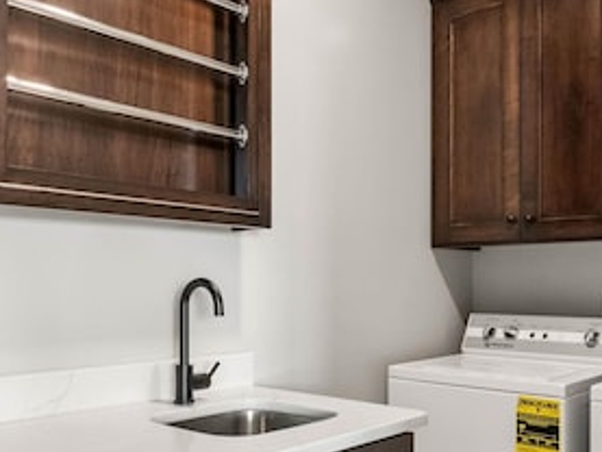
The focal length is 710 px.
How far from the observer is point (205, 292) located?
204 cm

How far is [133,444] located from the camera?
1363 mm

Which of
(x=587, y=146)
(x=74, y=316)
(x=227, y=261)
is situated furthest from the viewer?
(x=587, y=146)

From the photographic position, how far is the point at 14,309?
1.60 meters

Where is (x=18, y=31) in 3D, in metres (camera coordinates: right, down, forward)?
(-0.60, -0.41, 1.51)

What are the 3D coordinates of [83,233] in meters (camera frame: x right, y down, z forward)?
(-0.54, 0.02, 1.75)

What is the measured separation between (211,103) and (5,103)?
2.13 ft

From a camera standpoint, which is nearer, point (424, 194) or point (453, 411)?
point (453, 411)

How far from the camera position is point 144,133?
1.78m

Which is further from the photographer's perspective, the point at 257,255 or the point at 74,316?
the point at 257,255

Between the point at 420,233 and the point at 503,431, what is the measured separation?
906 mm

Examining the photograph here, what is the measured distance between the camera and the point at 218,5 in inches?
72.1

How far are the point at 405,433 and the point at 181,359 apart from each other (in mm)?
599

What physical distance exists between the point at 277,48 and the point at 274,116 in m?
0.22

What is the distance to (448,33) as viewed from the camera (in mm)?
2979

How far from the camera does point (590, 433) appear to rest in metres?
2.27

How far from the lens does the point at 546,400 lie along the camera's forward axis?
7.26ft

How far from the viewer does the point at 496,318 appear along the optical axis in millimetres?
2980

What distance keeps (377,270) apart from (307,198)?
0.47 metres

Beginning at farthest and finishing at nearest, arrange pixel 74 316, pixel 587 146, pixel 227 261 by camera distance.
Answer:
pixel 587 146, pixel 227 261, pixel 74 316

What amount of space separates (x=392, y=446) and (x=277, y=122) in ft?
3.62

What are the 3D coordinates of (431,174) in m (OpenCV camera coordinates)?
(0.54, -0.21, 2.99)

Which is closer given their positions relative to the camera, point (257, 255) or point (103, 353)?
point (103, 353)
